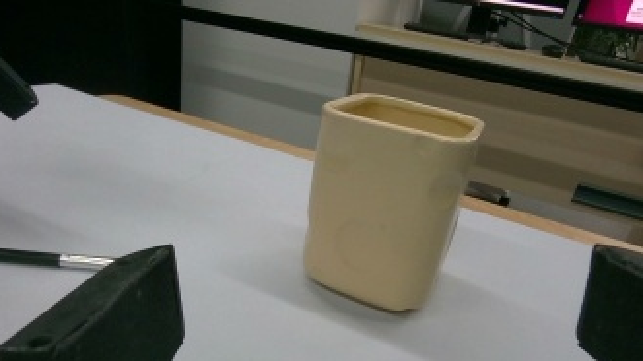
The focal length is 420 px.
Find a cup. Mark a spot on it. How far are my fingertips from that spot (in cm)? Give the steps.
Where the fingertips would meet: pixel (376, 257), depth ~ 11.2 cm
Cup: pixel (397, 148), depth ~ 20.3 cm
Forward = object depth - fingertip depth = 20.3 - 11.2 = 9.1 cm
Right of the fingertips ~ 1.7 cm
Down from the fingertips ~ -4.7 cm
Distance = sqrt(forward**2 + right**2 + down**2) = sqrt(9.1**2 + 1.7**2 + (-4.7)**2) = 10.4 cm
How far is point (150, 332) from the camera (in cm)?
7.4
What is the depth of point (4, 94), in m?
0.266
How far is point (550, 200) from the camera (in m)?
1.364
